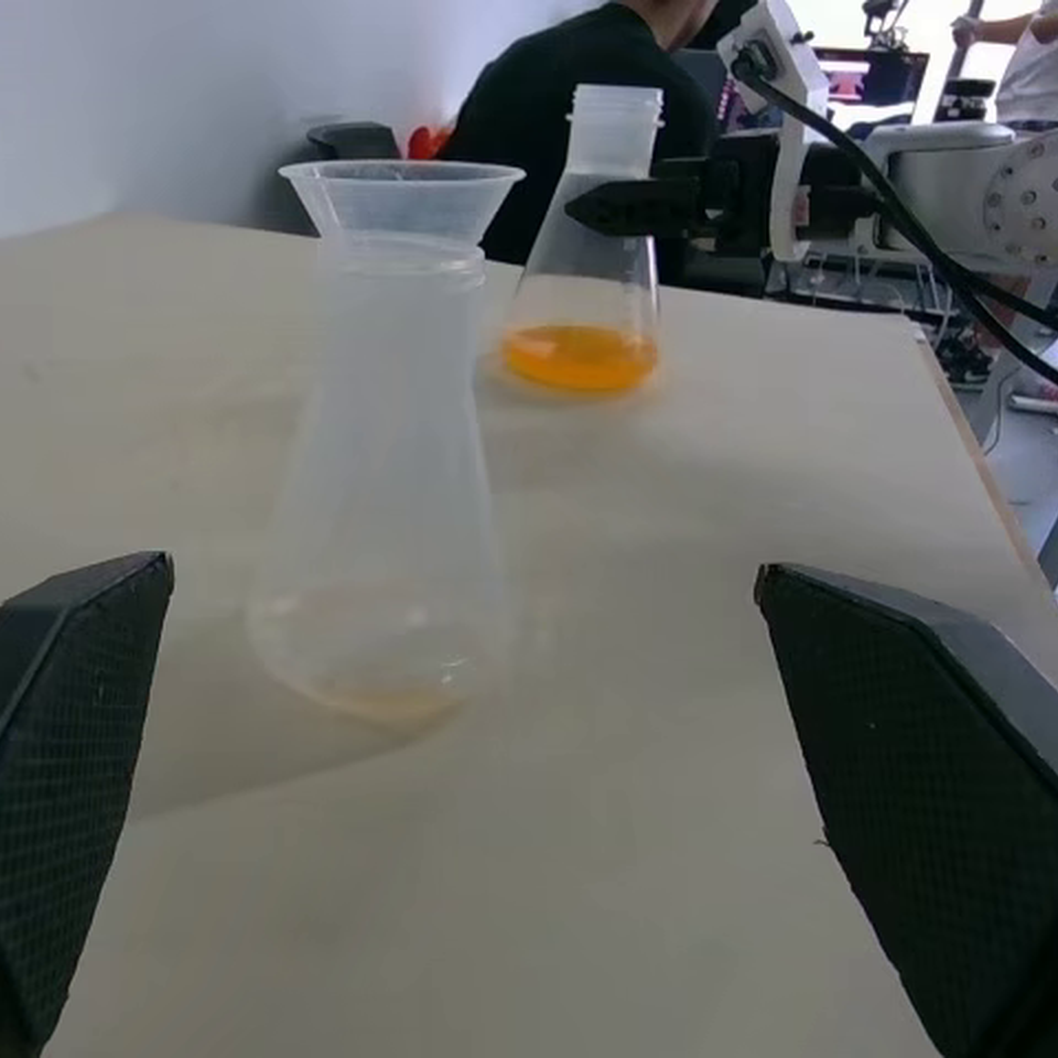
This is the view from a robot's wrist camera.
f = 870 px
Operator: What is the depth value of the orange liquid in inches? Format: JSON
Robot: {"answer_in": 18.0}
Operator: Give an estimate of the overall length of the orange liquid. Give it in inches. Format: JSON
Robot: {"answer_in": 3.3}
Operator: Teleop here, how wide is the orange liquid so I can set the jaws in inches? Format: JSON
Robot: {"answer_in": 1.4}
